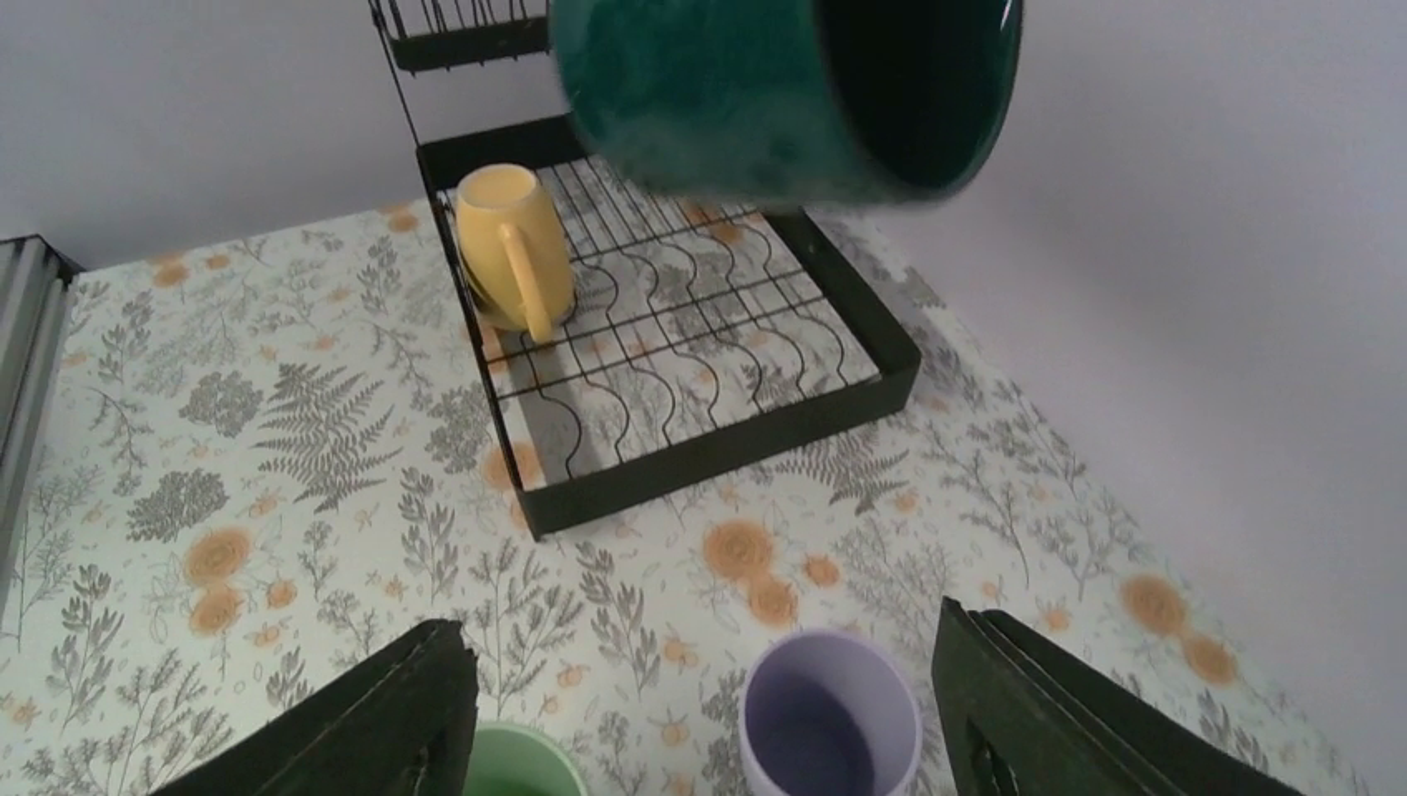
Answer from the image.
Planning a pinch grasp on the yellow mug seen at 505,214: how wide is it?
A) 1.4 inches
B) 2.0 inches
C) 3.0 inches
C
distance the lavender tumbler seen at 828,713 and the dark teal mug seen at 749,100
A) 20.7 inches
B) 13.2 inches
C) 8.5 inches
B
What's the biggest dimension of the yellow mug seen at 505,214?
A) 13.6 inches
B) 8.2 inches
C) 3.0 inches
D) 5.0 inches
D
Which is farther away in this picture, the lavender tumbler seen at 828,713 or the dark teal mug seen at 749,100?
A) the dark teal mug
B) the lavender tumbler
B
